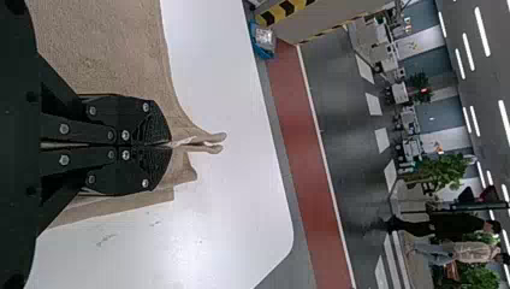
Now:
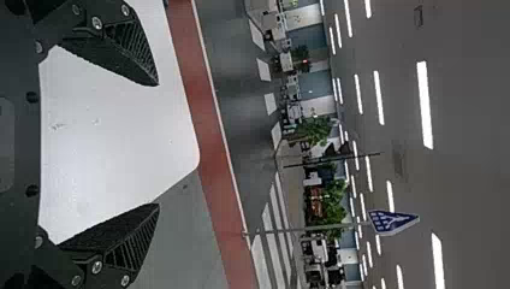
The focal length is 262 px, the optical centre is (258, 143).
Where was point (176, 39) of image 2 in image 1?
[281, 84]
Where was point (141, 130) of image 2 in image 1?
[216, 222]
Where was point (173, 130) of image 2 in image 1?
[260, 212]
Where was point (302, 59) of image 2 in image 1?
[420, 88]
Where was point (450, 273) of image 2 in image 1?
out of view
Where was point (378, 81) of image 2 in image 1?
out of view
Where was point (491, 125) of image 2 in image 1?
out of view
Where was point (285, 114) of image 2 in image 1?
[401, 151]
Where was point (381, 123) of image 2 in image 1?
out of view
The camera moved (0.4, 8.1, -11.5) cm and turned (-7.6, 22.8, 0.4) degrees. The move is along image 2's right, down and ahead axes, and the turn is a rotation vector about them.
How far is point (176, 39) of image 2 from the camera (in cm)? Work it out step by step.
Match in image 1: (281, 84)
Lens distortion: small
Corrected for the turn = (281, 84) rotated by (7.6, -22.8, -0.4) degrees = (172, 42)
Shift in x = 172 - 176 = -4 px, too small to triangulate
Depth ≈ 254.6 cm
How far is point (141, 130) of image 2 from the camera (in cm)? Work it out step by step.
Match in image 1: (216, 222)
Lens distortion: small
Corrected for the turn = (216, 222) rotated by (7.6, -22.8, -0.4) degrees = (99, 195)
Shift in y = 195 - 130 = 65 px
Pixels from centre = 195 - 143 = 52 px
Depth = (focal length · move down - pixels from centre · move ahead) / shift = (262 · 8.1 - 52 · (-11.5)) / 65 = (2122.2 - (-598)) / 65 = 2720.2 / 65 = 41.8 cm
